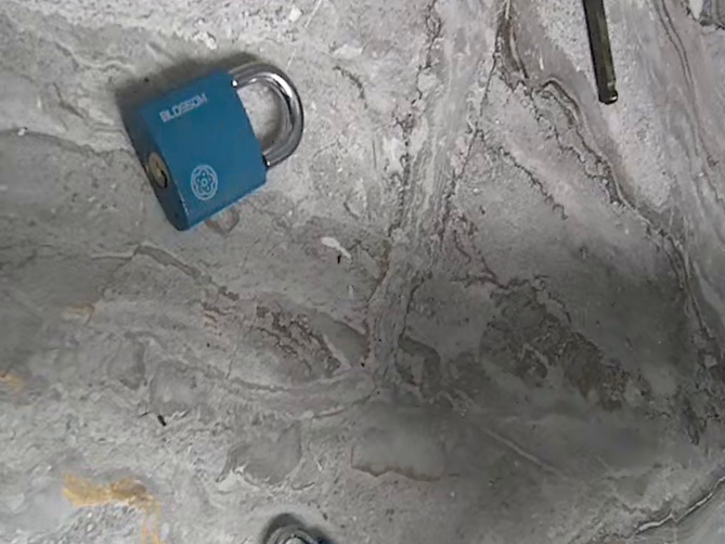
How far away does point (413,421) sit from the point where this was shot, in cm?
Roughly 29.6 cm.
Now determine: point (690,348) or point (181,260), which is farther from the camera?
Point (690,348) is further away.
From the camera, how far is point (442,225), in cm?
31.7 cm, roughly.
